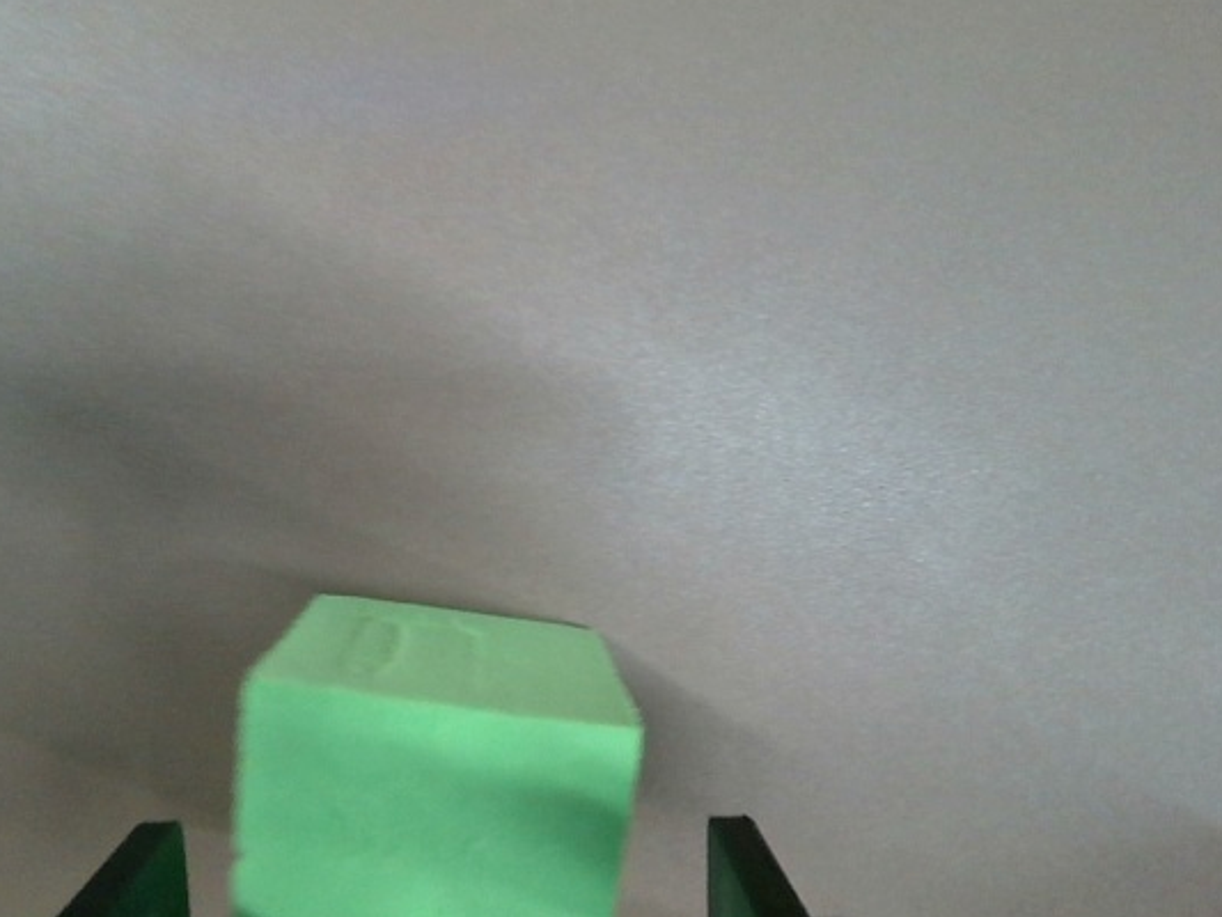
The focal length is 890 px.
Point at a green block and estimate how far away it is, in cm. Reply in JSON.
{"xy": [439, 762], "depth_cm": 12.9}
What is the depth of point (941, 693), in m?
0.189
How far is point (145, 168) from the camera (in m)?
0.175
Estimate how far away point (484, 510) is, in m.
0.183
